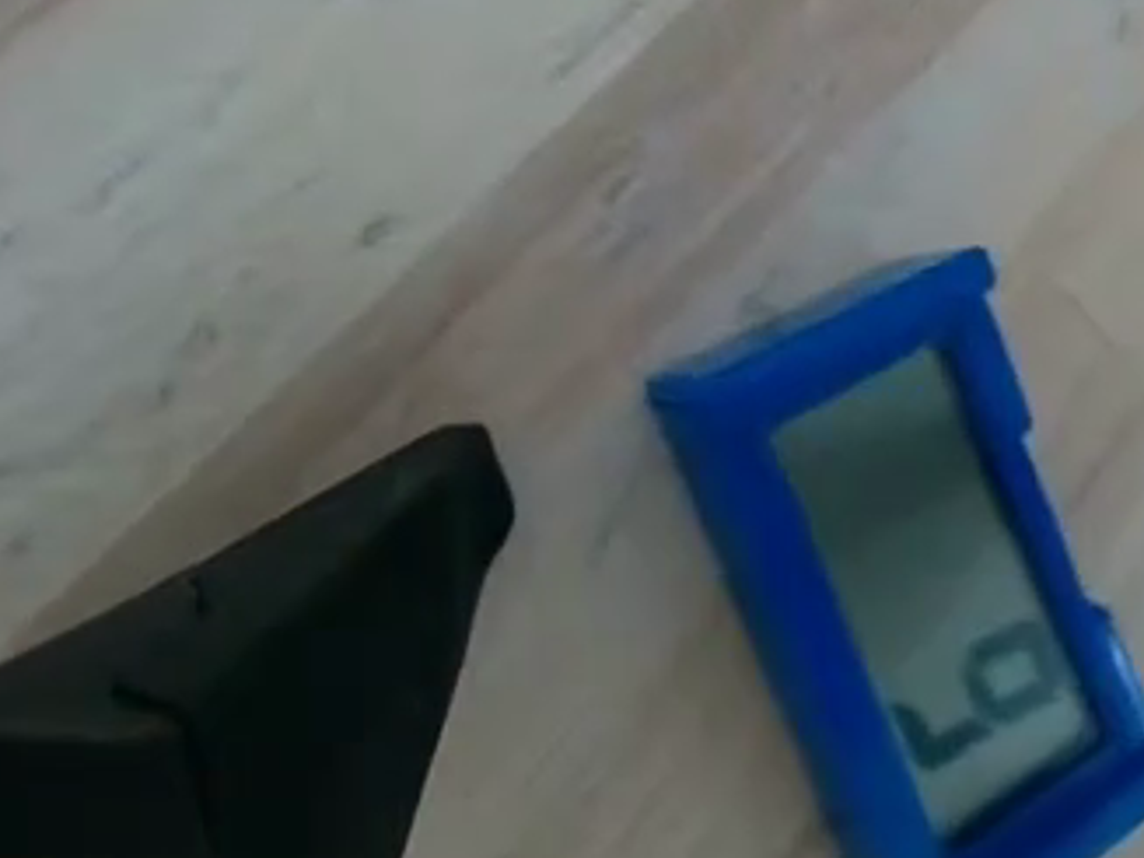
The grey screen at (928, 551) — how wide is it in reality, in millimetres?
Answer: 19 mm.
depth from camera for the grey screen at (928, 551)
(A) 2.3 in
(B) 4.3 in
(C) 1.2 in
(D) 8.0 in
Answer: B
